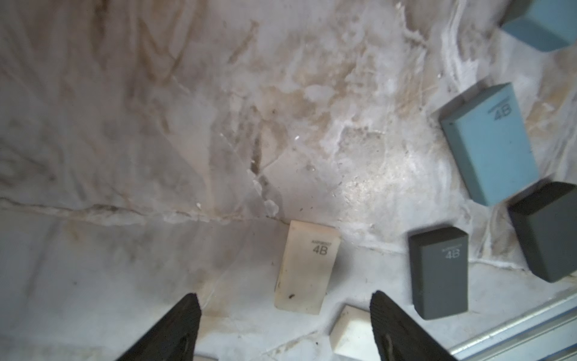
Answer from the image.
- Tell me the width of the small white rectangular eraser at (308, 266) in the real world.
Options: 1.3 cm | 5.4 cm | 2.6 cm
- 2.6 cm
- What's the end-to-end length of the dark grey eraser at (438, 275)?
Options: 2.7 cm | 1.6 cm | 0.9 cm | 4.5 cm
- 4.5 cm
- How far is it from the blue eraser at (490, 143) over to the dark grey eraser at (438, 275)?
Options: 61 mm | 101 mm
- 61 mm
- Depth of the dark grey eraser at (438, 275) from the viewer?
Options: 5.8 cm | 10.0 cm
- 10.0 cm
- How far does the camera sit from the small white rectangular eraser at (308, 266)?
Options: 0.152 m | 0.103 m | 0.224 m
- 0.103 m
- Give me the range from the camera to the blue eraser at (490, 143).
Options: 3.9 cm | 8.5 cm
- 8.5 cm
